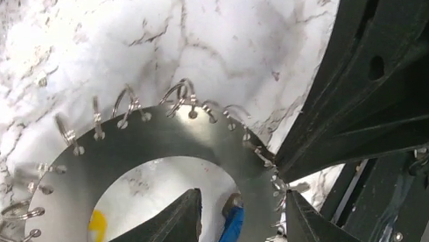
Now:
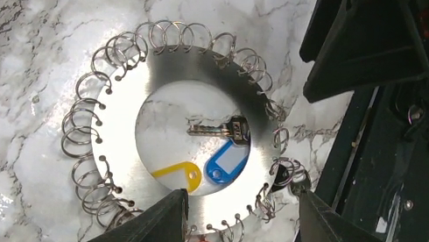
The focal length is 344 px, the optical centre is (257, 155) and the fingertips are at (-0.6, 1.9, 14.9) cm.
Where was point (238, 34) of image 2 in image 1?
[272, 38]
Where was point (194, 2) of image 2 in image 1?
out of view
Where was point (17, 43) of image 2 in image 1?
[30, 11]
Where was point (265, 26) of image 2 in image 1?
[300, 34]
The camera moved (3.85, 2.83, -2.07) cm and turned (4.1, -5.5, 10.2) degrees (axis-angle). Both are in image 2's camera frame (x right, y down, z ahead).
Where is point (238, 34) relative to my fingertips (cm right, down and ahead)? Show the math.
Same point in image 1: (272, 38)
Lens distortion: small
Corrected for the turn = (272, 38) rotated by (-4.1, 5.5, -10.2) degrees = (286, 60)
Shift in x = 286 - 238 = 48 px
Pixels from centre = 286 - 257 = 29 px
Depth = (focal length * move right - pixels from centre * move ahead) / shift = (344 * 3.85 - 29 * (-2.07)) / 48 = (1324.4 - (-60.03)) / 48 = 1384.43 / 48 = 28.8 cm
Right of the camera = (x - centre x) * depth / focal length = (238 - 257) * 28.8 / 344 = -1.6 cm
Down from the camera = (y - centre y) * depth / focal length = (34 - 155) * 28.8 / 344 = -10.1 cm
Offset = (right, down, depth) - fingertips = (-1.6, -10.1, 28.8) - (-0.6, 1.9, 14.9) = (-1.0, -12.0, 13.9) cm
Would closing now pinch that exact spot? no
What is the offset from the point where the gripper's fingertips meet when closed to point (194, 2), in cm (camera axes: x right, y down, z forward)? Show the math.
Same point in image 1: out of view, so can't triangulate
Depth by eye ~ 27.1 cm
Right of the camera = (x - centre x) * depth / focal length = (194 - 257) * 27.1 / 344 = -5.0 cm
Down from the camera = (y - centre y) * depth / focal length = (2 - 155) * 27.1 / 344 = -12.1 cm
Offset = (right, down, depth) - fingertips = (-5.0, -12.1, 27.1) - (-0.6, 1.9, 14.9) = (-4.4, -14.0, 12.2) cm
Would closing now pinch that exact spot? no
